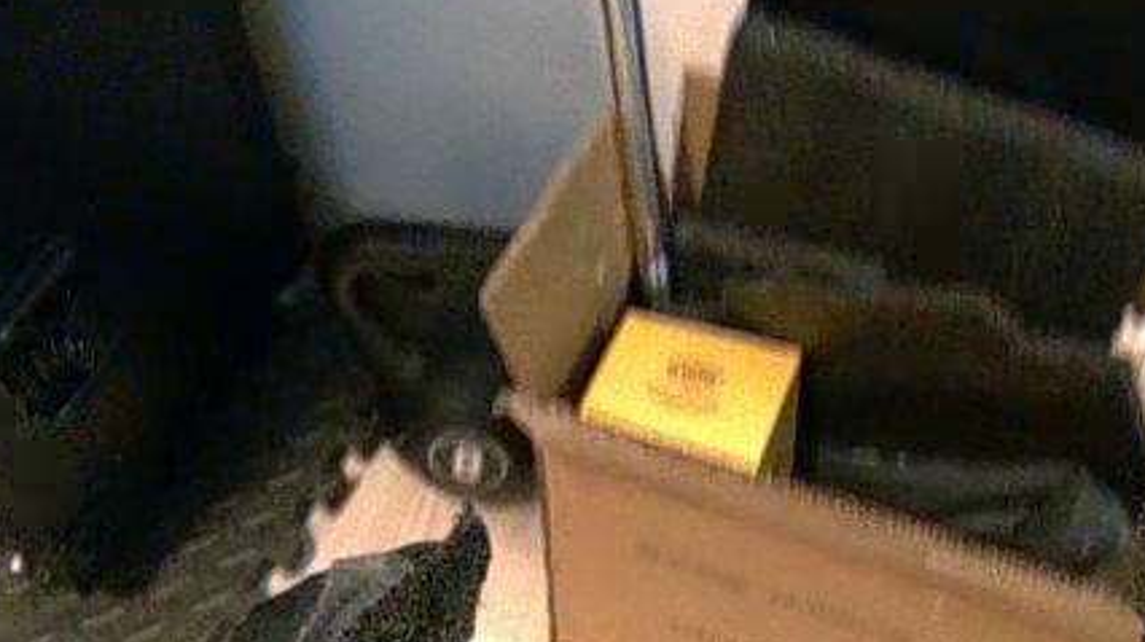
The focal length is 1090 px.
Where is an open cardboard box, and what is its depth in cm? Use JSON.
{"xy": [839, 621], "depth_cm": 61.1}
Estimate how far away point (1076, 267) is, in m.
0.592
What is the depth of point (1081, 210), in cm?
57.2
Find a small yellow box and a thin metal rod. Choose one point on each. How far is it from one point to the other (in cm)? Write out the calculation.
Small yellow box: pixel (689, 390), depth ≈ 60.7 cm
Thin metal rod: pixel (624, 55), depth ≈ 56.0 cm
Difference across the image ≈ 17.3 cm
Depth difference = 60.7 − 56.0 = 4.7 cm
Total distance = √(difference across the image² + depth difference²) = √(17.3² + 4.7²) = 17.9 cm
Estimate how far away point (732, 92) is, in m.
0.597
